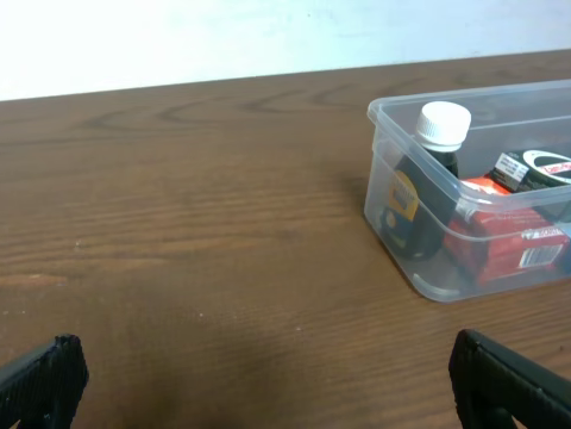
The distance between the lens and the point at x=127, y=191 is 35.2 cm.
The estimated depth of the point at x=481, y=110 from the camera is 32.8 cm.
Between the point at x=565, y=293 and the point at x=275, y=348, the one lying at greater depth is the point at x=565, y=293.
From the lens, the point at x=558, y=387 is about 6.8 cm away.
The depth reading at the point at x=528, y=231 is 24.4 cm.
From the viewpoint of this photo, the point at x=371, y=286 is 28.3 cm away.
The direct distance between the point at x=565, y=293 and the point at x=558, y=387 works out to 27.2 cm.
